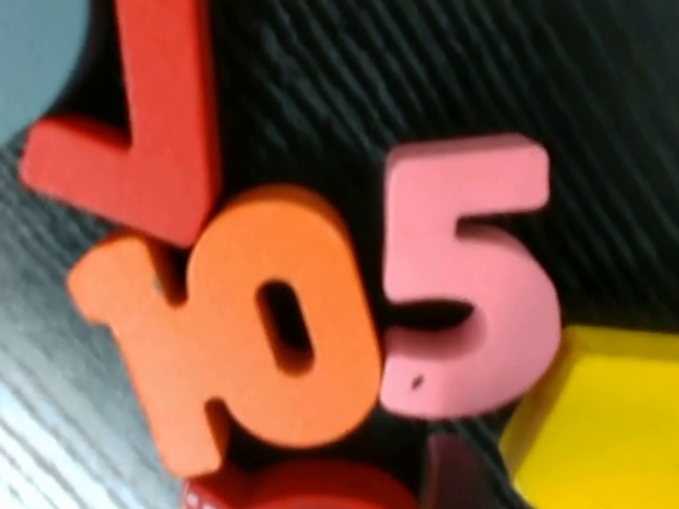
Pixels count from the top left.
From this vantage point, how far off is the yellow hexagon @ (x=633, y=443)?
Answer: 4.8in
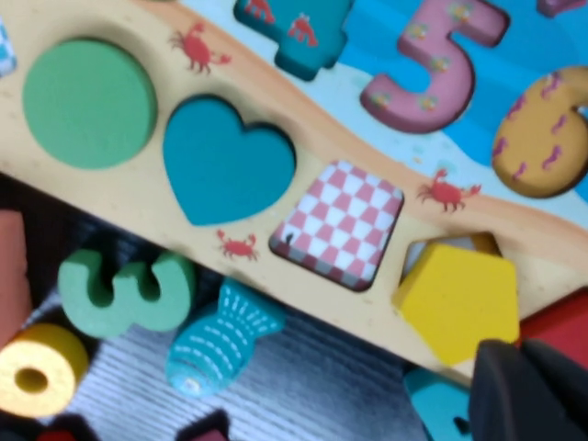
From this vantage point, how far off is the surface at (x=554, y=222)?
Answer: 6.4in
